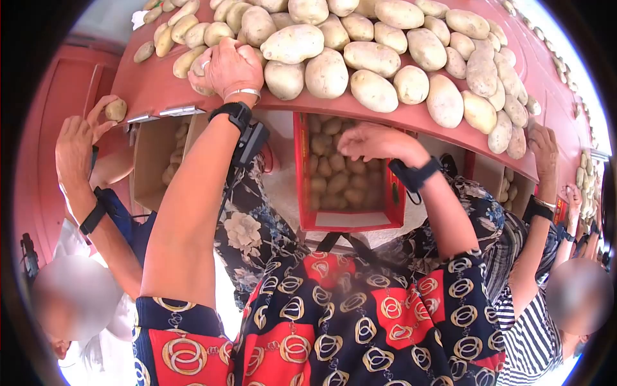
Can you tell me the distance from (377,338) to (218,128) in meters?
0.290

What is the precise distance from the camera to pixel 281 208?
2.427 ft

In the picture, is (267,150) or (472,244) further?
(267,150)

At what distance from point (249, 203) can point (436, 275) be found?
1.022ft

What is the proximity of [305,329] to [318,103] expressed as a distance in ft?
0.979

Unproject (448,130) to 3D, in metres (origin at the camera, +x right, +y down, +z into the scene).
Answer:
(0.227, -0.128, 0.262)

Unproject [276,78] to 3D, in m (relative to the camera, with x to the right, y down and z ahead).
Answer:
(-0.052, -0.170, 0.220)

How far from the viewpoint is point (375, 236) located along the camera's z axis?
0.752 m

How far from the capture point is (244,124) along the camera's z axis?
217 mm

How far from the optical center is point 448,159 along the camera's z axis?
2.053 ft

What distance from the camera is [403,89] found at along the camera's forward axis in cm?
22.4

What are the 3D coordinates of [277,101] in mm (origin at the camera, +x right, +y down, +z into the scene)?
(-59, -164, 277)

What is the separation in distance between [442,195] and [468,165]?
0.615 meters

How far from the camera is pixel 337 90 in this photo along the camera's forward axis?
0.230 metres

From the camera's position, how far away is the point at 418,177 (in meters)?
0.260

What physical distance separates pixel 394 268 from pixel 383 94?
323 millimetres

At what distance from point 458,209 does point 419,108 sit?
0.542ft

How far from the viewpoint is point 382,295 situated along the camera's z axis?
22.8 cm

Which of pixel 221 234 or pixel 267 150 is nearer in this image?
pixel 221 234

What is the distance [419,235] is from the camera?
1.205 ft
